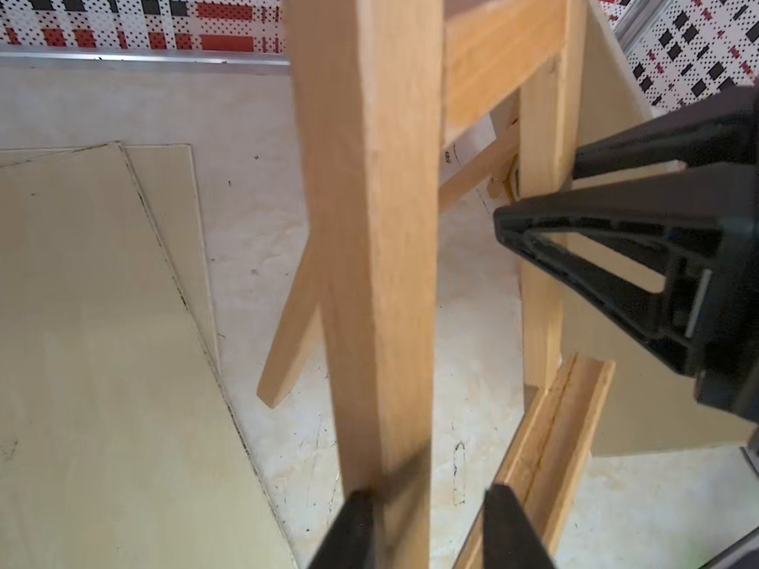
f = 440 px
the wooden board at pixel <32, 508> L-R distance from jaws: left: 30 cm
depth of the wooden board at pixel <32, 508>: 34 cm
